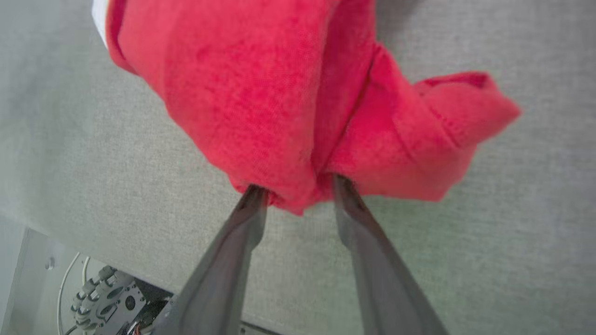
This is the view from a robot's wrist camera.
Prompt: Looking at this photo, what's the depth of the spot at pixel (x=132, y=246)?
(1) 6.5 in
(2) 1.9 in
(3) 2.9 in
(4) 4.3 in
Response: (1)

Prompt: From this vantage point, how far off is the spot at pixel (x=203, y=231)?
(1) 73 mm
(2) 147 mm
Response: (2)

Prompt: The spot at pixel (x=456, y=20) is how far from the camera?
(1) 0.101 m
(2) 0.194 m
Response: (1)

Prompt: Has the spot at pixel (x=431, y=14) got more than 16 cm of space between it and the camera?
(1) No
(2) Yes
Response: (1)

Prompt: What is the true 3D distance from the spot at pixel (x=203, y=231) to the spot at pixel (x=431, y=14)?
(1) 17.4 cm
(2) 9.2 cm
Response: (1)

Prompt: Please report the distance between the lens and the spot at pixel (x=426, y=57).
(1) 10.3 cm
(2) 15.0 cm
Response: (1)

